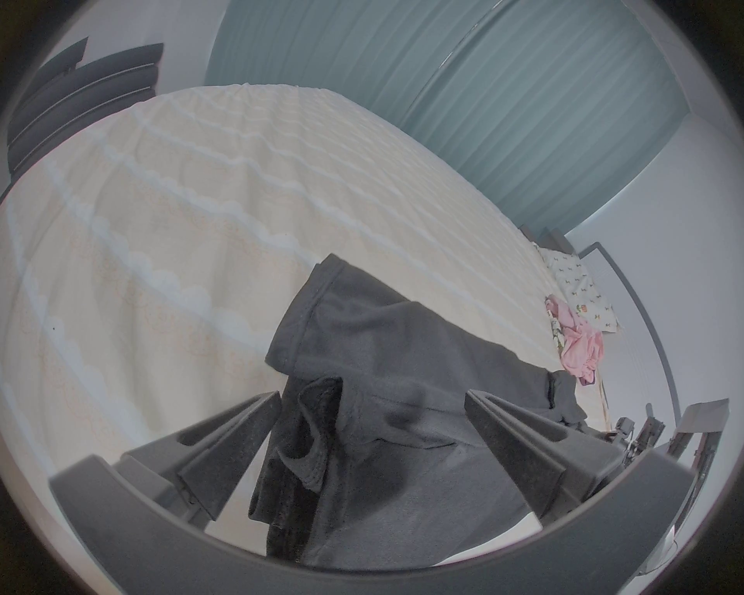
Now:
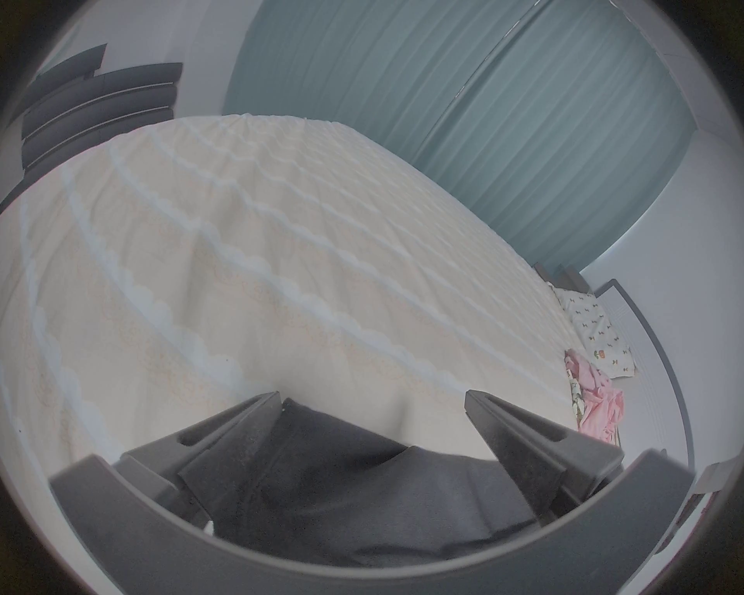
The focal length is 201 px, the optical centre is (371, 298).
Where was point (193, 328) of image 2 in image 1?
[255, 220]
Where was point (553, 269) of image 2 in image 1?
[539, 232]
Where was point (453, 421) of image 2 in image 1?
[446, 305]
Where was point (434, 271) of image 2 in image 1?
[423, 209]
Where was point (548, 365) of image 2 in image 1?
[527, 300]
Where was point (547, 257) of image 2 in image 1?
[533, 220]
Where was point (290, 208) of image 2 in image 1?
[306, 156]
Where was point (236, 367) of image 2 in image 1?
[291, 242]
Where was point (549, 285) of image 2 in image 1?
[534, 244]
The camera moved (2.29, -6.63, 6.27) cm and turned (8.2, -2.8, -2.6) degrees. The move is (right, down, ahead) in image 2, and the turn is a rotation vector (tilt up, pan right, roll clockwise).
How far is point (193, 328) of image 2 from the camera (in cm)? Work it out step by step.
Match in image 1: (255, 220)
Lens distortion: too large to triangulate
Estimated depth ≈ 9.9 cm
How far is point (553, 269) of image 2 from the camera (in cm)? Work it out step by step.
Match in image 1: (539, 232)
Lens distortion: too large to triangulate
Estimated depth ≈ 133.9 cm
